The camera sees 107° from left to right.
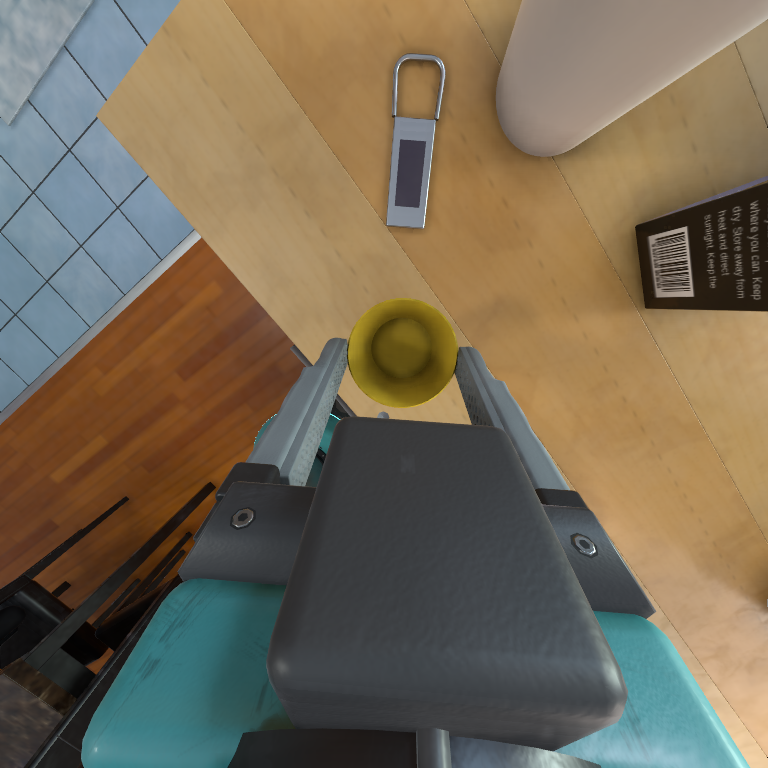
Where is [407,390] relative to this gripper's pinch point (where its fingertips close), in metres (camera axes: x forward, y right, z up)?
(0.014, 0.005, -0.021)

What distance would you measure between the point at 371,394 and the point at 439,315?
2.37 inches

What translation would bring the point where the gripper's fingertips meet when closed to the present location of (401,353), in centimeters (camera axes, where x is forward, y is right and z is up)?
(2.1, 0.1, 0.3)

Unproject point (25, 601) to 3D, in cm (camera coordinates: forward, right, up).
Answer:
(99.9, -126.9, -77.0)

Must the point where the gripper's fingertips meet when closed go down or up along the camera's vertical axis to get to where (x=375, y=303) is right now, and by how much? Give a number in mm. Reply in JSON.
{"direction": "up", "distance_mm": 56}

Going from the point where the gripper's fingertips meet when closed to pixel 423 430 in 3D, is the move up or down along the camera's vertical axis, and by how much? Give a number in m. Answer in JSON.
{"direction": "down", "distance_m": 0.025}

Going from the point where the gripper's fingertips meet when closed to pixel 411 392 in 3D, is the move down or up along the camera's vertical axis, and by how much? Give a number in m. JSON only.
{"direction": "down", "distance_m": 0.022}

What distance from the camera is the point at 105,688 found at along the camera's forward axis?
2.316ft

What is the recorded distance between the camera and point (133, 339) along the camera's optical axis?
3.948ft

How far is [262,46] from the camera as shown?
20.8 centimetres

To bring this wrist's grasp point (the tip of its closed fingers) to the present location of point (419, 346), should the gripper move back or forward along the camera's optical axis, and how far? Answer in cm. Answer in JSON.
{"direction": "forward", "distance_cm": 1.9}

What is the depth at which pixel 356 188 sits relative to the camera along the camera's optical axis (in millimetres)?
230

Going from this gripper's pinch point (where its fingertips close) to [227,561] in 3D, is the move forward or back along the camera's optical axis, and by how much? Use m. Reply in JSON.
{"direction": "back", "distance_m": 0.118}

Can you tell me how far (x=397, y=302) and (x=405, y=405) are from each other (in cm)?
6.0

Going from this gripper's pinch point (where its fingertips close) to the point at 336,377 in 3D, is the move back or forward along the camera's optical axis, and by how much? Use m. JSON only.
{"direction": "back", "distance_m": 0.030}

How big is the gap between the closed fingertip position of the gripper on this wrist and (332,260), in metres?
0.13

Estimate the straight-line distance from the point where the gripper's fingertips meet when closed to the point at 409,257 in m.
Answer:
0.12

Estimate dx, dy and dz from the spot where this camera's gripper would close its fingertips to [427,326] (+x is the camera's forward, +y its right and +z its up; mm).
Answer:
(10, 17, 19)

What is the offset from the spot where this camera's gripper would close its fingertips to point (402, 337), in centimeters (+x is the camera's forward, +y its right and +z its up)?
(1.8, 0.2, 1.3)

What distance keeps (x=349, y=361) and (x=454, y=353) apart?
2.38 inches
